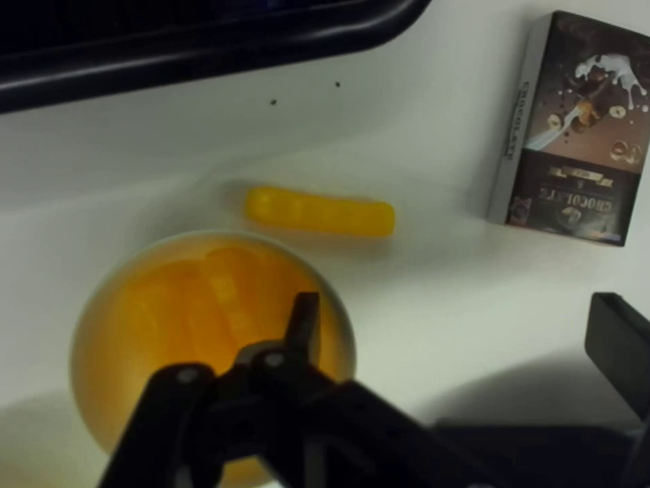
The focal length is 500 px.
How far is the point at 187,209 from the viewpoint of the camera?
0.18 metres

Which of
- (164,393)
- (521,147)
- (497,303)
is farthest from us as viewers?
(497,303)

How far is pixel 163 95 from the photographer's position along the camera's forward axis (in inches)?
6.77

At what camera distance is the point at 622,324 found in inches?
5.24

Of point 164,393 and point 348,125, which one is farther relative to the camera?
point 348,125

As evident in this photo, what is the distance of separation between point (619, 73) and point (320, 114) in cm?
10.5

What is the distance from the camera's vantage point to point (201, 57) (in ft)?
0.48

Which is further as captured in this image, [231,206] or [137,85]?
[231,206]

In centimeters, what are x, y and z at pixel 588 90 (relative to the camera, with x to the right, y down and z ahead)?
(9.1, -5.3, 16.7)

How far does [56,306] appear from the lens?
0.582 feet

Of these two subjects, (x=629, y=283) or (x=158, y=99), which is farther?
(x=629, y=283)

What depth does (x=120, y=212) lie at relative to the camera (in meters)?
0.17

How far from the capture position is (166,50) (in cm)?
14.5

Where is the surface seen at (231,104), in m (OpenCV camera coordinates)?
(-0.032, -0.048, 0.175)

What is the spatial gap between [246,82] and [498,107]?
0.09 metres

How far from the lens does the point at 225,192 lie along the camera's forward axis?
0.584 ft

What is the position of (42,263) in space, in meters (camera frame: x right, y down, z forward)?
(-0.096, 0.007, 0.175)

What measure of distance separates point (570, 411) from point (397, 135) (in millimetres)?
137

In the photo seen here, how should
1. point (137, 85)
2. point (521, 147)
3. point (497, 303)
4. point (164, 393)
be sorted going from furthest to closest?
1. point (497, 303)
2. point (521, 147)
3. point (137, 85)
4. point (164, 393)

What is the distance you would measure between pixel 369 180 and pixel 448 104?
1.61 inches

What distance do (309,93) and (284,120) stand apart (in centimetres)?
1.3

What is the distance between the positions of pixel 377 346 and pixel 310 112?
9.1cm

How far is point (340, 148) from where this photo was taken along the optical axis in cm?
18.0
